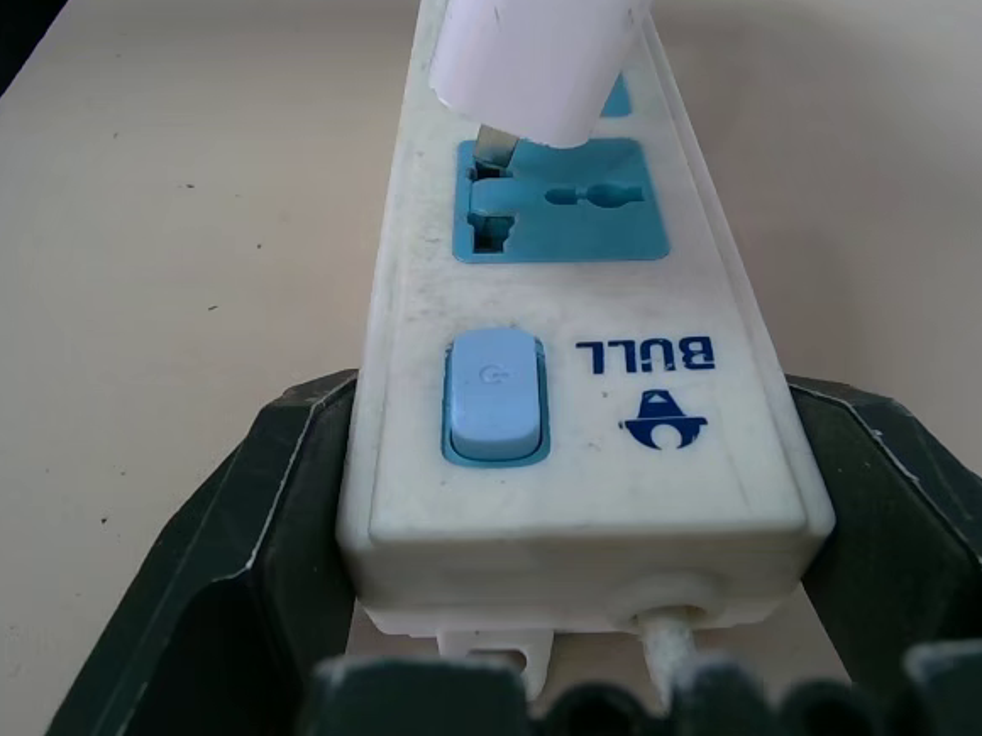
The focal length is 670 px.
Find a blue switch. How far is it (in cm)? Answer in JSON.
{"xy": [495, 405], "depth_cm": 7.6}
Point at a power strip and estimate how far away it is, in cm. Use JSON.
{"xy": [578, 455], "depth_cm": 7.5}
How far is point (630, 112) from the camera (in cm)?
12.1
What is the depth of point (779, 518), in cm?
7.0
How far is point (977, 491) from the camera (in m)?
0.063
